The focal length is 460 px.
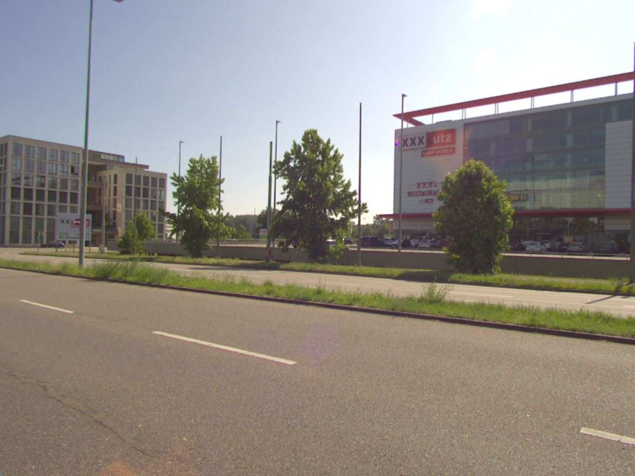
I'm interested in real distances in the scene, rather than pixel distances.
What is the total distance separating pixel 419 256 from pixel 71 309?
2921 centimetres

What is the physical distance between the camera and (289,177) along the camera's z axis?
35.5m

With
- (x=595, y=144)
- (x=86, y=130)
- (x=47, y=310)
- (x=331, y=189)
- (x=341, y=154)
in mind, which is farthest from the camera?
(x=595, y=144)

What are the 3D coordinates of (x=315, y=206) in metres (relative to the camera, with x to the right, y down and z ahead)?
(-0.10, -2.36, 34.65)

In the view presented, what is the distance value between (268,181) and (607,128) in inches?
2487

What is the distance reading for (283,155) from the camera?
35.7 metres

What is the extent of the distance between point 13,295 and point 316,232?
2417 centimetres

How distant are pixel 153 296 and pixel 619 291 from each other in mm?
17012

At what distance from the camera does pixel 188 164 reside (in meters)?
46.7

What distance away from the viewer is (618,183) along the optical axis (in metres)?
71.1

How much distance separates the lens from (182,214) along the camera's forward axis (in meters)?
46.9

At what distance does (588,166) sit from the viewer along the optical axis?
73.8m

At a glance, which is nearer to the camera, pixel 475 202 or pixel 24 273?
pixel 24 273

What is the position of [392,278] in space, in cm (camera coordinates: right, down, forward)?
(402, 209, 2403)

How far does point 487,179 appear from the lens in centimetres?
2666

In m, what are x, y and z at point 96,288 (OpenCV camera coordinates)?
(-6.57, 1.47, 13.81)

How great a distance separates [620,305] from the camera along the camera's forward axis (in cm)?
1254

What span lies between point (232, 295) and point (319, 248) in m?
23.8

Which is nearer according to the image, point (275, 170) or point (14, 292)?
point (14, 292)

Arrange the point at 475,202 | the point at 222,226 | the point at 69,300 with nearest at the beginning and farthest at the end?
the point at 69,300, the point at 475,202, the point at 222,226

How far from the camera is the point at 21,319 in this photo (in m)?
8.74

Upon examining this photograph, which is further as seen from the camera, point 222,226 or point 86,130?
point 222,226

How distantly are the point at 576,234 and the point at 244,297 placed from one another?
67719 millimetres
